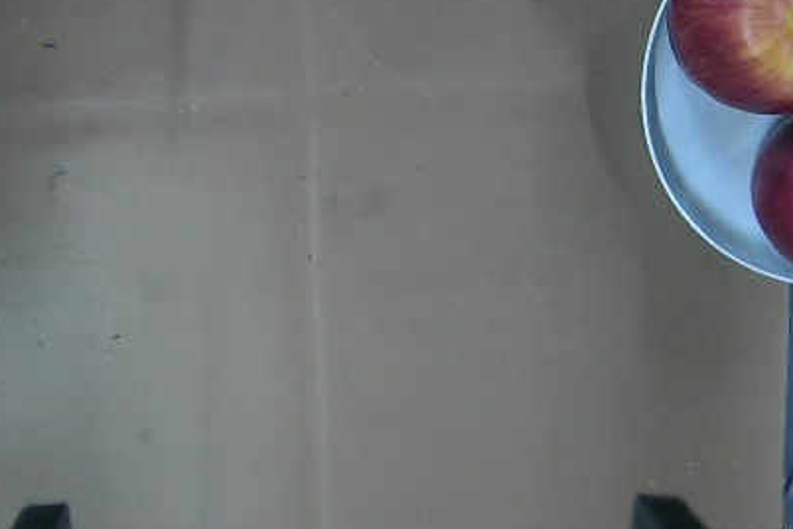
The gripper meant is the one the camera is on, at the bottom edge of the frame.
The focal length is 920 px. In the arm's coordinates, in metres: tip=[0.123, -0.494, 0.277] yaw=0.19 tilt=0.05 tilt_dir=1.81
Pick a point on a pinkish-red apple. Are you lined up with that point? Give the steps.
Pinkish-red apple: pixel (780, 4)
Spot straight below the gripper: (310, 283)
Gap right in the picture ≈ 0.181 m
Gap up in the picture ≈ 0.115 m
Picture right, in the arm's axes = (cos(yaw), sin(yaw)) = (cos(0.19), sin(0.19)) = (0.982, 0.189)
Picture up, in the arm's axes = (-sin(yaw), cos(yaw)) = (-0.189, 0.982)
Move = gap right · picture right + gap up · picture up = 0.181 · (0.982, 0.189) + 0.115 · (-0.189, 0.982) = (0.156, 0.147) m
New position = tip + move = (0.123, -0.494) + (0.156, 0.147) = (0.279, -0.347) m
Length of the move = √(0.156² + 0.147²) = 0.214 m
Lined up (within 0.02 m)? 0.214 ≥ 0.02, so no
